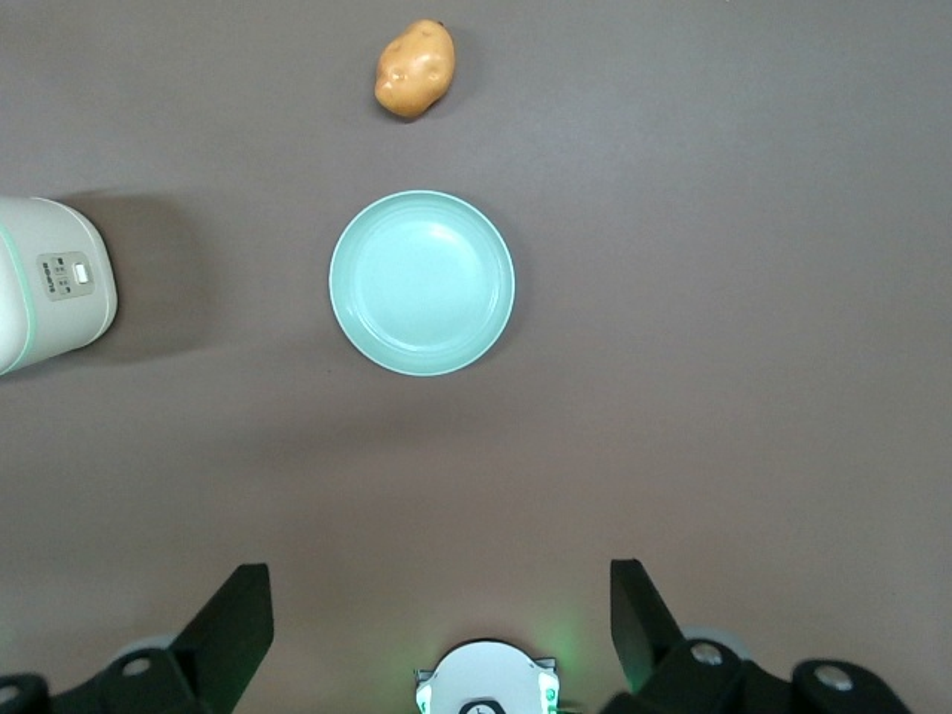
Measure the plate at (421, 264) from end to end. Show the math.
Real span ≈ 19.8 cm
Endpoints: (421, 191), (421, 375)
Apparent span = 375 - 191 = 184 px
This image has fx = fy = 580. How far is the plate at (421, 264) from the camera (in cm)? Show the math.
Distance = focal length · real span / apparent span = 580 · 19.8 / 184 = 62.4 cm
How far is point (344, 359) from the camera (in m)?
0.655
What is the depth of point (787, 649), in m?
0.751
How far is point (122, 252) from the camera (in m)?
0.626
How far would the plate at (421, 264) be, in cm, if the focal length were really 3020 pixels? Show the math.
Distance = focal length · real span / apparent span = 3020 · 19.8 / 184 = 325.0 cm
